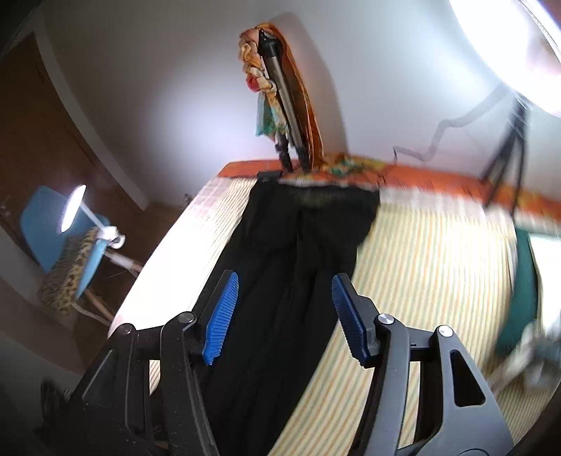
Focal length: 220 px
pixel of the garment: <288, 281>
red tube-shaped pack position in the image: No red tube-shaped pack visible.
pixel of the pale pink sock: Pale pink sock not visible.
